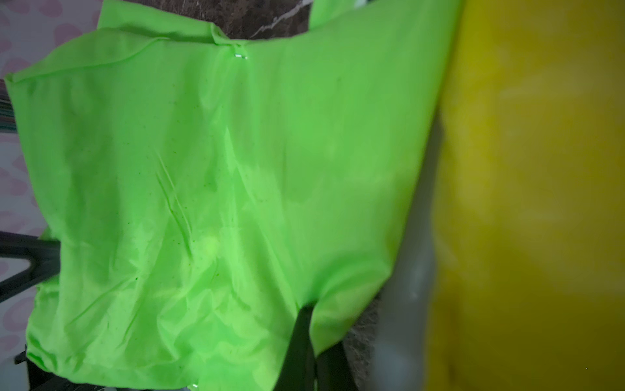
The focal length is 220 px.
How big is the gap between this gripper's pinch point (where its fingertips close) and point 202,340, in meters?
0.10

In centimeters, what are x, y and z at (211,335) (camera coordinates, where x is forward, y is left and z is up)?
(14.7, 6.6, -8.7)

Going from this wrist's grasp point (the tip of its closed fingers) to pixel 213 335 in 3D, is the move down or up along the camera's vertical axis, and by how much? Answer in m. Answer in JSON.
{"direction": "down", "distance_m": 0.036}

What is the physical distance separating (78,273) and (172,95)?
0.13 meters

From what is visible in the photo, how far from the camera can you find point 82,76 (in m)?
0.17

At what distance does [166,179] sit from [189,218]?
0.03m

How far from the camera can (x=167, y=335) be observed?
0.15m

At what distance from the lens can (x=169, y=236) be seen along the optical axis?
15.2 centimetres

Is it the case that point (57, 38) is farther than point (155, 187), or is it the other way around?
point (57, 38)

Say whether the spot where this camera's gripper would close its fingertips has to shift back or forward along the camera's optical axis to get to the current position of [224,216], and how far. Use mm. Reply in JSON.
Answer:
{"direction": "forward", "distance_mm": 49}

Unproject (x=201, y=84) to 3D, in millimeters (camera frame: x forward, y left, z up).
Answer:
(157, 78, 75)

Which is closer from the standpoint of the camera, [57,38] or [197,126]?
[197,126]

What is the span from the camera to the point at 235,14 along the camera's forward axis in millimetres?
236

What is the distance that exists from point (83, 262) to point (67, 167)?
6.4 centimetres

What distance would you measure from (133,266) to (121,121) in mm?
99

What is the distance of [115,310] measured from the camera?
0.15 meters

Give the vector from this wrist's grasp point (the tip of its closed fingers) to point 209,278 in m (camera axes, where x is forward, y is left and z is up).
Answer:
(0.051, 0.068, -0.001)

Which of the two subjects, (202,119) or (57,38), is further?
(57,38)

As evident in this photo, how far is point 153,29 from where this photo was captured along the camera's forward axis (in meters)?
0.18

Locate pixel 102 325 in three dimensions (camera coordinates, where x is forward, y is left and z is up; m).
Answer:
(0.157, 0.150, -0.087)

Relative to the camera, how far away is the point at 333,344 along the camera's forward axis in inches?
2.81

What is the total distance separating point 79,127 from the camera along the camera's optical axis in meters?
0.16

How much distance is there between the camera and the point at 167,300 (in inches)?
6.05

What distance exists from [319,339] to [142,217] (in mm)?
150

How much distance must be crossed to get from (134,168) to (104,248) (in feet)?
0.19
